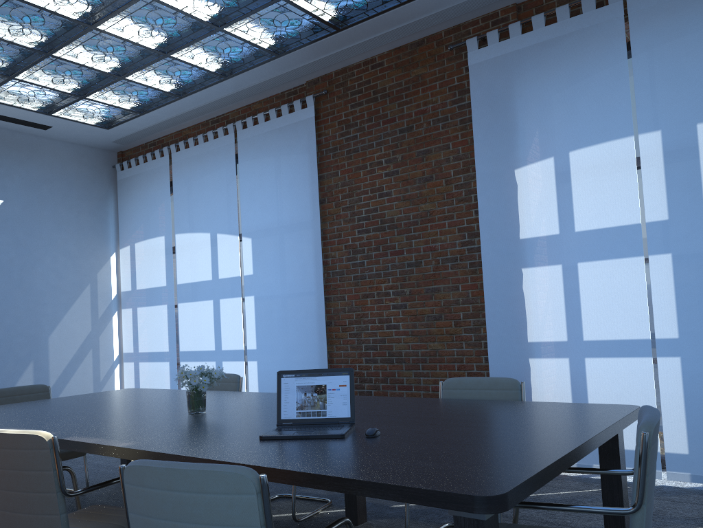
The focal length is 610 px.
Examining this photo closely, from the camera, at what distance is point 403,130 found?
5.96 meters

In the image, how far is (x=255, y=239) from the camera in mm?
7075

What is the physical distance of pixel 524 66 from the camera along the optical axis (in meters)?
5.15

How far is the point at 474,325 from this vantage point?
548cm

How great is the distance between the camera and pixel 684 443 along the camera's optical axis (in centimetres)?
439

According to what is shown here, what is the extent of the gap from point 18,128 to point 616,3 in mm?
6956

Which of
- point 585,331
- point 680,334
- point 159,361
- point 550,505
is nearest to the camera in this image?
point 550,505

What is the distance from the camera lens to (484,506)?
168cm

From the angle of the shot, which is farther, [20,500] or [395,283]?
[395,283]

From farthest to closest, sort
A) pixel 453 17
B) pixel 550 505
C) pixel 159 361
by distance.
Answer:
pixel 159 361
pixel 453 17
pixel 550 505

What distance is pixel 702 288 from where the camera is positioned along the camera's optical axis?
14.2ft

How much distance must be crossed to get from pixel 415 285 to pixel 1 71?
4.66 metres

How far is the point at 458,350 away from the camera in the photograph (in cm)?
557

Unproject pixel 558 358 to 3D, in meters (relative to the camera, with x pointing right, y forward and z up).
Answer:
(1.68, 4.95, -0.57)

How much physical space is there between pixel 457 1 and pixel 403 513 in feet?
13.6

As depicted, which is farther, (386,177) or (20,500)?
(386,177)

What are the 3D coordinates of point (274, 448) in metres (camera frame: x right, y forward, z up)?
(-0.32, 2.51, -0.66)

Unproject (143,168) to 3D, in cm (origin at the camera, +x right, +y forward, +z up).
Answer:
(-287, 842, 165)

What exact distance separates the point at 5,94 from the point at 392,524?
611cm

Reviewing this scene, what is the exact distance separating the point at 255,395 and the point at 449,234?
236 cm

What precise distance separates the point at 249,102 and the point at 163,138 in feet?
5.70

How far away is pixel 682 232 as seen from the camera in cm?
442
